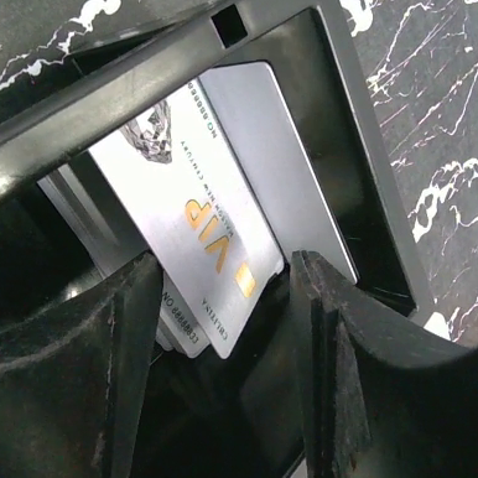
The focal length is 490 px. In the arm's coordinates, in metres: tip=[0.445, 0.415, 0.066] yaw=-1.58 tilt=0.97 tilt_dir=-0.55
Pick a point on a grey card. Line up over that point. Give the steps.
Grey card: pixel (281, 160)
Where the gripper would land: (203, 251)
Error right in the image ≈ 0.020 m
Error up in the image ≈ 0.030 m
Image right, in the arm's axes = (cos(yaw), sin(yaw)) = (cos(-1.58), sin(-1.58)) = (-0.009, -1.000)
Image up, in the arm's axes = (-sin(yaw), cos(yaw)) = (1.000, -0.009)
Move = error right * image right + error up * image up = 0.020 * (-0.009, -1.000) + 0.030 * (1.000, -0.009) = (0.030, -0.020) m
New position = tip + move = (0.445, 0.415) + (0.030, -0.020) = (0.475, 0.395) m
Length of the move = sqrt(0.030^2 + (-0.020)^2) = 0.036 m
Lined up already (within 0.02 m)? 0.036 >= 0.02, so no
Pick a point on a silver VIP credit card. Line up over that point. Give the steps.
Silver VIP credit card: pixel (183, 198)
Where the gripper would land: (203, 251)
Error right in the image ≈ -0.007 m
Error up in the image ≈ 0.018 m
Image right, in the arm's axes = (cos(yaw), sin(yaw)) = (cos(-1.58), sin(-1.58)) = (-0.009, -1.000)
Image up, in the arm's axes = (-sin(yaw), cos(yaw)) = (1.000, -0.009)
Move = error right * image right + error up * image up = -0.007 * (-0.009, -1.000) + 0.018 * (1.000, -0.009) = (0.018, 0.007) m
New position = tip + move = (0.445, 0.415) + (0.018, 0.007) = (0.463, 0.422) m
Length of the move = sqrt(0.018^2 + 0.007^2) = 0.019 m
Lined up already (within 0.02 m)? 0.019 < 0.02, so yes
